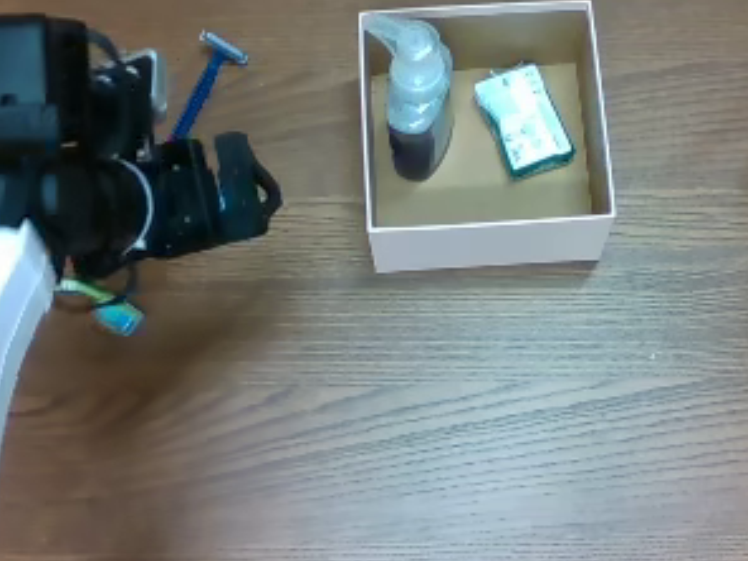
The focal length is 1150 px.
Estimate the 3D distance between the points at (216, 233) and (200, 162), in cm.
4.4
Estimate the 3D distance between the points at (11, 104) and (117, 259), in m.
0.147
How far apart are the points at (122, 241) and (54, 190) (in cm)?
12.9
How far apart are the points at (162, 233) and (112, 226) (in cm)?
5.3
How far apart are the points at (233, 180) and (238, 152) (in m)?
0.019
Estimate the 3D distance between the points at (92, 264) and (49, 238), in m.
0.176
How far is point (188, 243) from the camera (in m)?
0.693
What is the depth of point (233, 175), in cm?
70.6
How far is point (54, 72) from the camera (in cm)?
61.0
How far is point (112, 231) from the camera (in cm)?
65.1
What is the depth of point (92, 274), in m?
0.717
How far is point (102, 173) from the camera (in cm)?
64.9
